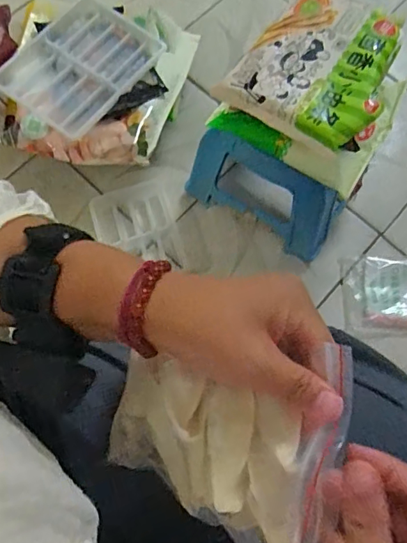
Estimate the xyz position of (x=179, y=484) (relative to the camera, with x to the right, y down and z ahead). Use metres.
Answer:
(-0.015, 0.131, 0.308)

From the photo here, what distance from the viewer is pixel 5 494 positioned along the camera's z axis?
0.226 metres

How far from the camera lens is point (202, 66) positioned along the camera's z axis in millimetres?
1023

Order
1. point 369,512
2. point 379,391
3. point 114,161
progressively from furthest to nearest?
point 114,161
point 379,391
point 369,512

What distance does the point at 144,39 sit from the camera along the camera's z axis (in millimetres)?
838

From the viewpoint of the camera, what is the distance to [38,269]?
0.277m

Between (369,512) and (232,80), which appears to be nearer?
(369,512)

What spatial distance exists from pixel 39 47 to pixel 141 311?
75.1 cm

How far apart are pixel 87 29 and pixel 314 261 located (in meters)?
0.590

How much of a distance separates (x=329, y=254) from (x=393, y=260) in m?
0.121

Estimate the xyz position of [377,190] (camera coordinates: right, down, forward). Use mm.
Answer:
(339, -157, 910)

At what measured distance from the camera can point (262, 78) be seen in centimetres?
57.7

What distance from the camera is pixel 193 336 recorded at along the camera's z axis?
0.255 metres

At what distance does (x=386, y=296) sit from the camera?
0.863 metres

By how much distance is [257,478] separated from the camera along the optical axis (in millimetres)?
267

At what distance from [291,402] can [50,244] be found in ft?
0.528

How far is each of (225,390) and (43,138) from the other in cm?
67.0

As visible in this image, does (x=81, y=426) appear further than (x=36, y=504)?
Yes

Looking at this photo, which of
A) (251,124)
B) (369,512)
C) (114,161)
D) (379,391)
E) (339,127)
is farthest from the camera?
(114,161)

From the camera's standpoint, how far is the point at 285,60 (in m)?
0.581

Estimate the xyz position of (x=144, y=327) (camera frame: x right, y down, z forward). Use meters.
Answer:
(-0.031, 0.030, 0.261)

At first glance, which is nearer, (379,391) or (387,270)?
(379,391)

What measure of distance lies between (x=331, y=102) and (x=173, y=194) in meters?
0.431
